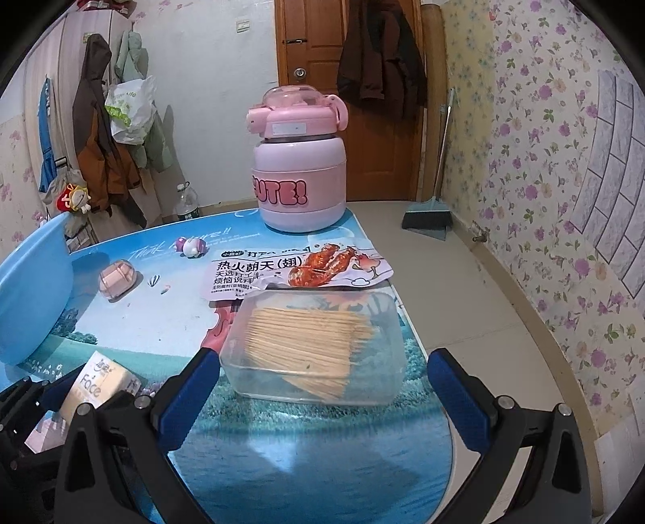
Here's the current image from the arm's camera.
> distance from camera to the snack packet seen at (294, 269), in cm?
19.4
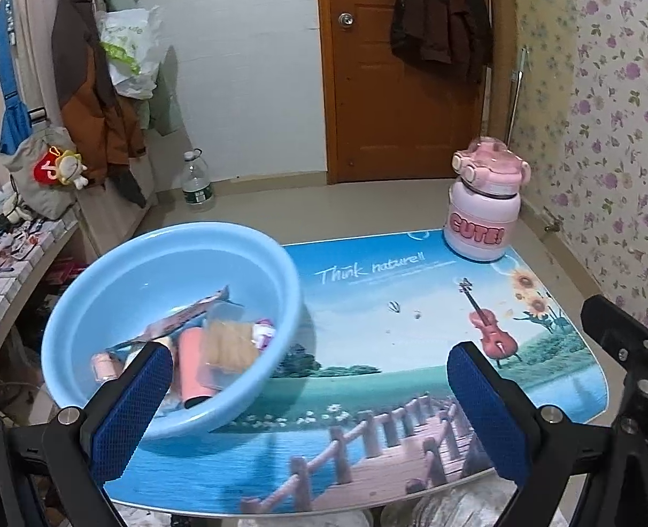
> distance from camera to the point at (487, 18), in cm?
109.8
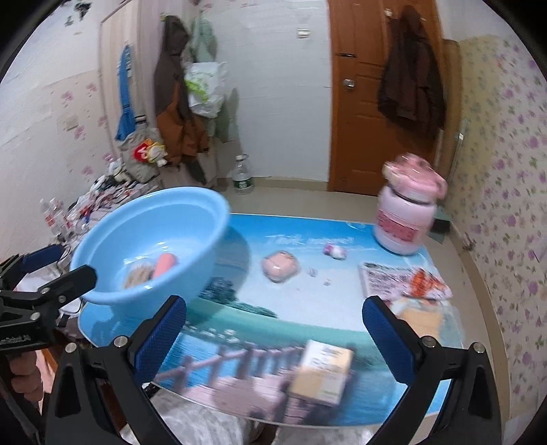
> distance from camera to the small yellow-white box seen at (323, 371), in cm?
16.4
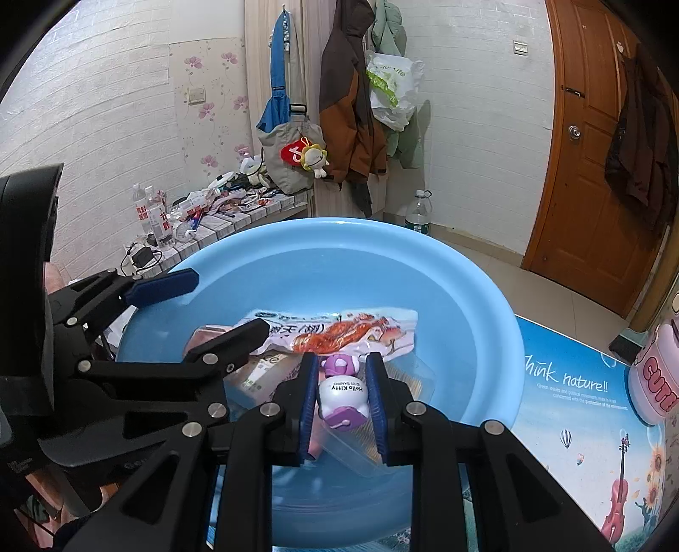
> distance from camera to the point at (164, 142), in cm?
79.4
